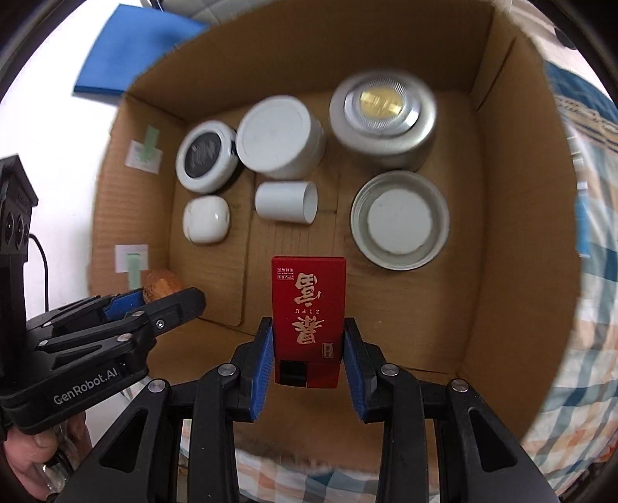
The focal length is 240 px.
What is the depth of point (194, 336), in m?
0.214
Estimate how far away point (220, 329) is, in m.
0.217
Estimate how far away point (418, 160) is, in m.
0.125
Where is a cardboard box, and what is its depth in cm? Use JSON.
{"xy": [486, 315], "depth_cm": 12.4}
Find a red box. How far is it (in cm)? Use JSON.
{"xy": [308, 285], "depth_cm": 10.6}
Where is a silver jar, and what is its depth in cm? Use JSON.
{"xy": [382, 112], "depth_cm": 10.1}
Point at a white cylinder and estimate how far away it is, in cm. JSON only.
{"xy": [286, 201], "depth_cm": 16.0}
